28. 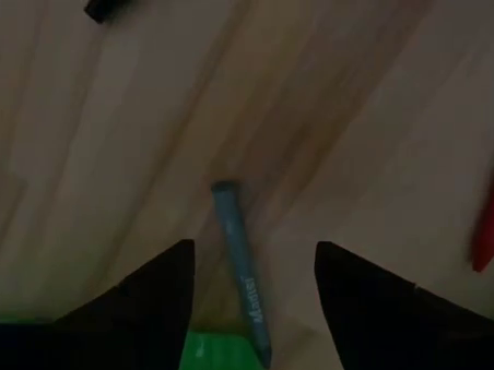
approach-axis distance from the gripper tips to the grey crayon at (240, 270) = 2.3 centimetres
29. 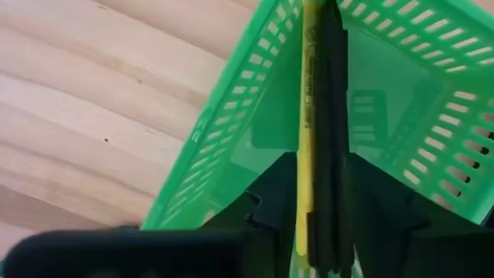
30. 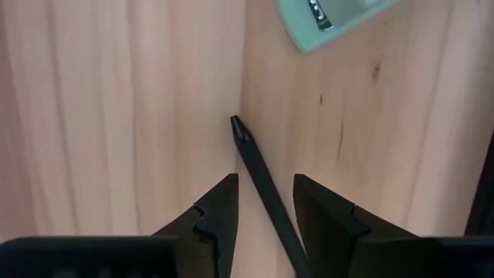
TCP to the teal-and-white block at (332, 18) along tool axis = 2.9 centimetres
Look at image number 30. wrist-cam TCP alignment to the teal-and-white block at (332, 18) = 2.9 centimetres to the right, 6.8 centimetres up
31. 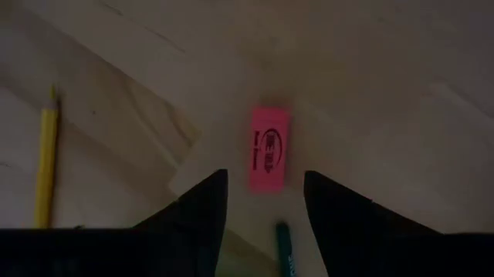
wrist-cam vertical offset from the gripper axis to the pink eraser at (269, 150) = 0.1 centimetres up
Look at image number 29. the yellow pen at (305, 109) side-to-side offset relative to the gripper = 0.5 centimetres to the left
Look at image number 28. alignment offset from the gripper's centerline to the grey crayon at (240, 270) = 0.6 centimetres to the left, 1.7 centimetres down
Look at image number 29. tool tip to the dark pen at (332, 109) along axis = 3.5 centimetres
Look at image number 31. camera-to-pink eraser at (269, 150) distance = 14.4 centimetres
